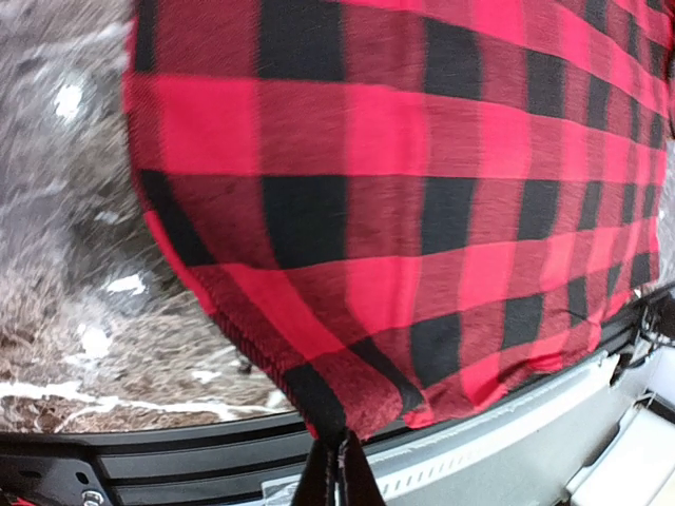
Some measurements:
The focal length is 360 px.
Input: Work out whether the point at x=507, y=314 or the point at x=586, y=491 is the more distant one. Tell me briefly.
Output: The point at x=586, y=491 is farther.
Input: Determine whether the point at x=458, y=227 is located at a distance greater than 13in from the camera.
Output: no
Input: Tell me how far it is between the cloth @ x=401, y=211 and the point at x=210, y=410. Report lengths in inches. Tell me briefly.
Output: Best guess: 5.4in.
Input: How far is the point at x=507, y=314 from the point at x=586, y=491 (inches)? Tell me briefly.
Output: It's about 23.8in.
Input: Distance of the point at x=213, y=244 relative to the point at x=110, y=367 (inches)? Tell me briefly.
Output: About 3.1in apart.
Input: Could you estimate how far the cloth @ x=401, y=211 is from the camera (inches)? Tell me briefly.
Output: I'd say 6.5in.
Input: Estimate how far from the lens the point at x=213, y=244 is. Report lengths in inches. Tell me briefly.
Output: It's 5.5in away.
